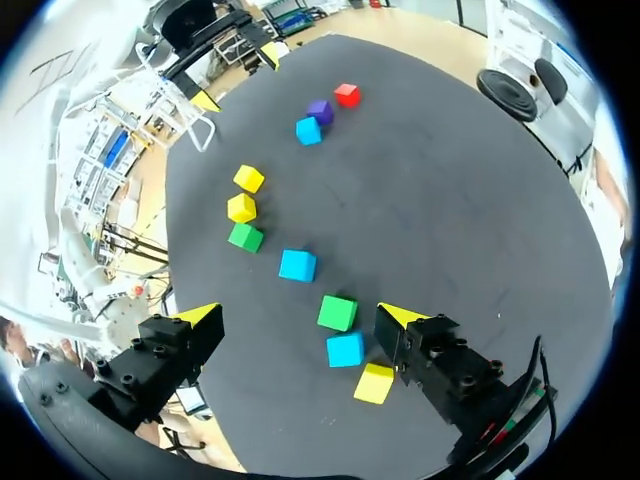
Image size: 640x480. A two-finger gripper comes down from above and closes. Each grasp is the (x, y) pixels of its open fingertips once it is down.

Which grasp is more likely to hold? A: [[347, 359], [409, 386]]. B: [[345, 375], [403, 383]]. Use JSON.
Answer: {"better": "B", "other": "blocked"}

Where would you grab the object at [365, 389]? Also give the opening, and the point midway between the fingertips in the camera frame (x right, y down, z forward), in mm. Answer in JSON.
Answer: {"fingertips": [[352, 373], [398, 384]], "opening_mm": 52, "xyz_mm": [71, 150, 169]}

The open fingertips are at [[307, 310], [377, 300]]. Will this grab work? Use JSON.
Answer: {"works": true}

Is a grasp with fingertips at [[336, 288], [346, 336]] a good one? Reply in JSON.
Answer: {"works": false, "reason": "blocked"}

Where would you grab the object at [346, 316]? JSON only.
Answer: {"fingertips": [[318, 306], [365, 318]]}

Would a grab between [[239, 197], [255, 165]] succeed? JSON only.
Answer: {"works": true}

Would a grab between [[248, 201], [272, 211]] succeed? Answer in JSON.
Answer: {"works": false, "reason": "misses"}

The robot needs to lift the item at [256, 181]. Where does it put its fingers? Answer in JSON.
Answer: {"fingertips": [[239, 199], [260, 164]]}

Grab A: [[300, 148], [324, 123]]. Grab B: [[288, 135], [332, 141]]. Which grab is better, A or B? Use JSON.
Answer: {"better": "B", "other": "blocked"}

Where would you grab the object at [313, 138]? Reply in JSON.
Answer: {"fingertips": [[295, 138], [327, 130]]}

